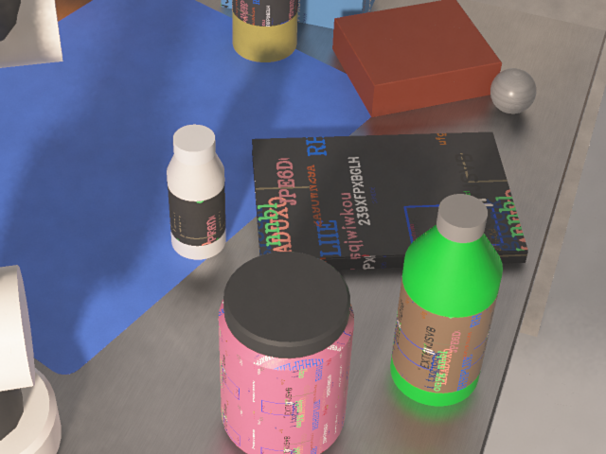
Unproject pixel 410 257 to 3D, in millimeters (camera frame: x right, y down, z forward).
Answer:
(69, 20, 747)

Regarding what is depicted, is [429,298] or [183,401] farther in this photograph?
[183,401]

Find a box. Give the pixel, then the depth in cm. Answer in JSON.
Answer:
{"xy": [415, 57], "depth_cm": 102.8}

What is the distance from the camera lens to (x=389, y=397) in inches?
31.93

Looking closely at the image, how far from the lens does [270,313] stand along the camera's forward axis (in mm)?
699

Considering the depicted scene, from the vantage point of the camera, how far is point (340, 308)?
703mm

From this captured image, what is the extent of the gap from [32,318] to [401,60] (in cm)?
39.4

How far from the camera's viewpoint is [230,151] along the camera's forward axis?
98.6 centimetres

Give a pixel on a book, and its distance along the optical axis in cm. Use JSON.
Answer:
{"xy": [376, 194], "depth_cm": 93.6}

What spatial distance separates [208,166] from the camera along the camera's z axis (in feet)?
2.765

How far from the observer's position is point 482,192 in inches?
37.06

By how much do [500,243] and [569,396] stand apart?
0.862 m

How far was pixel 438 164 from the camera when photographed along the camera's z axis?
96.4 centimetres

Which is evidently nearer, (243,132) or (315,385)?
(315,385)

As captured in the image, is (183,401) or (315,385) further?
(183,401)

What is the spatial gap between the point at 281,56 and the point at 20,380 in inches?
19.14

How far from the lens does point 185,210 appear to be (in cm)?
86.1

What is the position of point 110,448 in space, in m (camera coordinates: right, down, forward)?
(-0.128, 0.147, 0.774)

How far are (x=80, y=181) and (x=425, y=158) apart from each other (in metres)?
0.284
